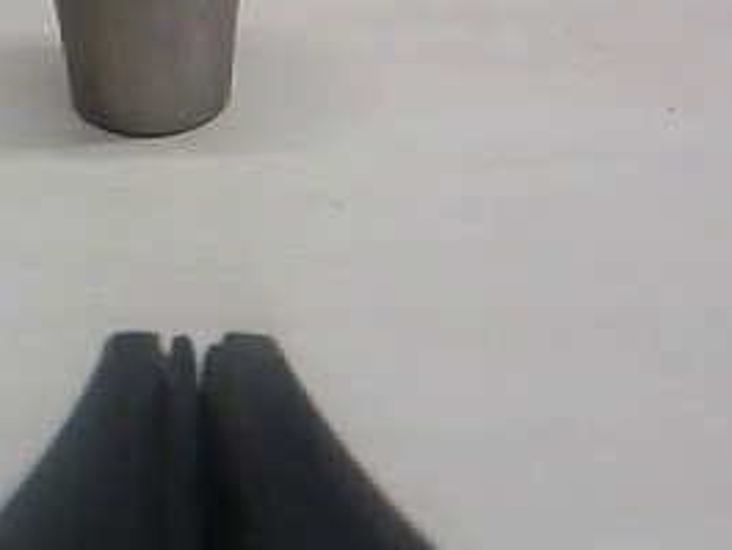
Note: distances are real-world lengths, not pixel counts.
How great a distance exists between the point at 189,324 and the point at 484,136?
149mm

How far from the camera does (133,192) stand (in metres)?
0.465

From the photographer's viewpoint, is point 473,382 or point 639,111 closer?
point 473,382

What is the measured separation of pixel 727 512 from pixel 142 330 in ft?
0.552

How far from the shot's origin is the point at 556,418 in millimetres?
391

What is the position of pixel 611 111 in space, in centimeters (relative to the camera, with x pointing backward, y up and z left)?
(-52.1, 6.2, -9.2)

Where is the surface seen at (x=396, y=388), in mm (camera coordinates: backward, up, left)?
(-397, -32, -8)

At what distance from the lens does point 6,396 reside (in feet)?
1.259

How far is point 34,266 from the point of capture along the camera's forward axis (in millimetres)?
430

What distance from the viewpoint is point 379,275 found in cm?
43.7

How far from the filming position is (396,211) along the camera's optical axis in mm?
464

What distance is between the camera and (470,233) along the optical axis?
17.98 inches

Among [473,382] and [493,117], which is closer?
[473,382]

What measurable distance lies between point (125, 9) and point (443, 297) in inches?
5.72

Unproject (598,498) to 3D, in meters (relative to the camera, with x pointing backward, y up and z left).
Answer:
(-0.370, -0.057, -0.059)

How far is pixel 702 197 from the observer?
1.570ft

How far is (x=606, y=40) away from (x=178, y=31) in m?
0.190

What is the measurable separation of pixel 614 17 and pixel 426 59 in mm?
90

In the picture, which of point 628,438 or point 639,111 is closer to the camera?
point 628,438

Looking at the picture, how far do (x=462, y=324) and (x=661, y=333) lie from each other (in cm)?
5.8

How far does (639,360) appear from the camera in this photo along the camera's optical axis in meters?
0.413
